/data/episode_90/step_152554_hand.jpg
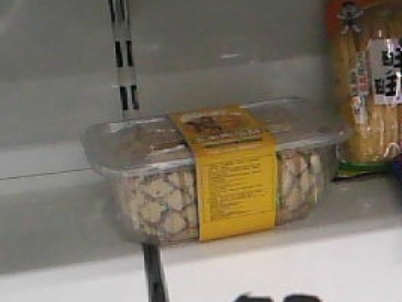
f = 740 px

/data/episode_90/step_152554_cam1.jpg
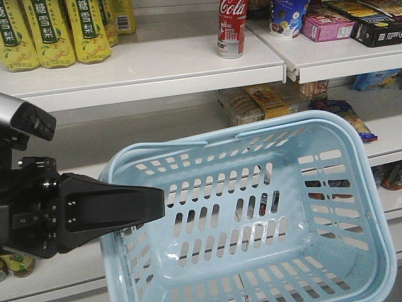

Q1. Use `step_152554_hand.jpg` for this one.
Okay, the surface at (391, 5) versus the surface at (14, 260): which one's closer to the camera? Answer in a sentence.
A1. Comparing the surface at (391, 5) with the surface at (14, 260), the nearer to the camera is the surface at (14, 260).

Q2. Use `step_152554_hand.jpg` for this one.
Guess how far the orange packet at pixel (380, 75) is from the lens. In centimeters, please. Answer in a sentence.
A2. From the lens, the orange packet at pixel (380, 75) is about 78.8 centimeters away.

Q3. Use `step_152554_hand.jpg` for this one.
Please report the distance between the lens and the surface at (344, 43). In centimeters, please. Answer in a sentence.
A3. In camera coordinates, the surface at (344, 43) has a depth of 79.7 centimeters.

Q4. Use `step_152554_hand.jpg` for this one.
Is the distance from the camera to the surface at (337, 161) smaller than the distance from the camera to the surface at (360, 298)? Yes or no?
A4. No.

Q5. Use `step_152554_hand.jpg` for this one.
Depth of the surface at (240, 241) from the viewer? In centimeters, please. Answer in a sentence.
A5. Looking through the camera, the surface at (240, 241) is about 66.5 centimeters away.

